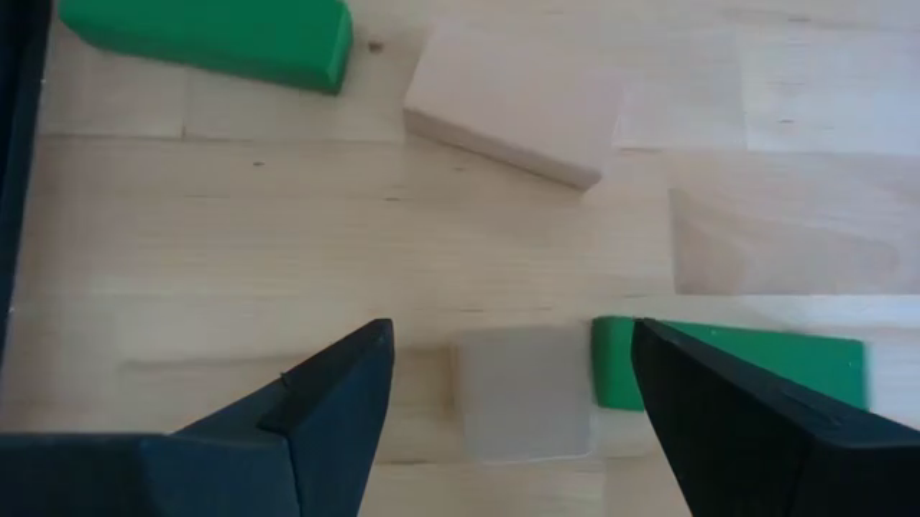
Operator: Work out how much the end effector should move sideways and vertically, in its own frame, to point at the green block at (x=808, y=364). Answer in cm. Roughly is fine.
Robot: You'd move 10 centimeters to the right and 2 centimeters down.
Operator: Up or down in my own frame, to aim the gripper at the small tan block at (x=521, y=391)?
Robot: Move down.
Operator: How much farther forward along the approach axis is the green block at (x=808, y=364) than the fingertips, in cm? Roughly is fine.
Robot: About 3 centimeters.
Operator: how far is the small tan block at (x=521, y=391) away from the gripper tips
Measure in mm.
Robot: Something like 38 millimeters.
